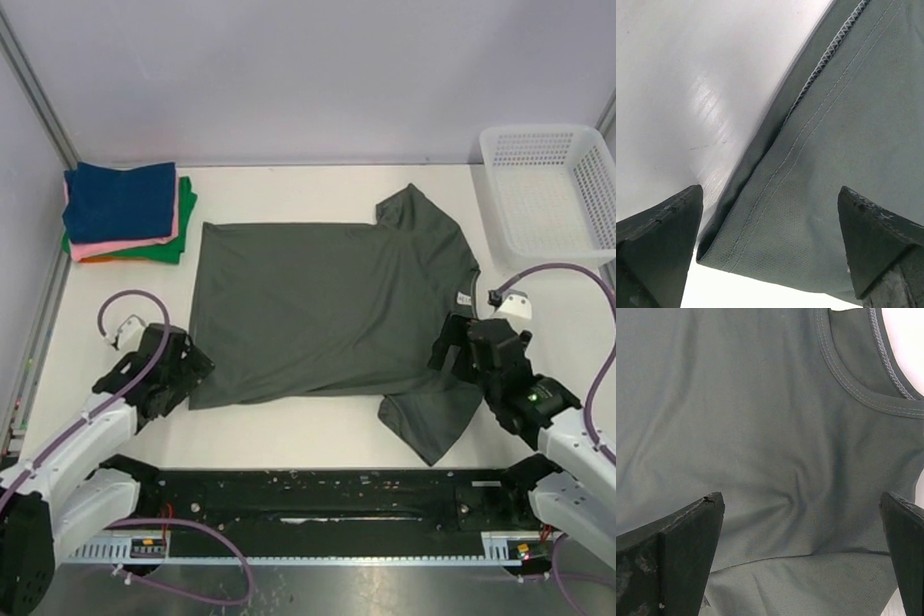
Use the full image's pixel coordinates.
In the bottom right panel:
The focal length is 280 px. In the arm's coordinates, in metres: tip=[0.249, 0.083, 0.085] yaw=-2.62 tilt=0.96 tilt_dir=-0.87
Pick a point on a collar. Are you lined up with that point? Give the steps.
Collar: at (862, 392)
Where the gripper would land if lowered straight down: (827, 493)
Error right in the image ≈ 0.030 m
Error up in the image ≈ 0.081 m
Image right, in the arm's axes = (cos(yaw), sin(yaw)) = (cos(-2.62), sin(-2.62)) = (-0.867, -0.498)
Image up, in the arm's axes = (-sin(yaw), cos(yaw)) = (0.498, -0.867)
Move = error right · image right + error up · image up = 0.030 · (-0.867, -0.498) + 0.081 · (0.498, -0.867) = (0.014, -0.085) m
Goal = tip + move = (0.249, 0.083) + (0.014, -0.085) = (0.263, -0.002) m
Distance to move = √(0.014² + (-0.085)²) = 0.086 m
Lined up (within 0.02 m)? 0.086 ≥ 0.02, so no
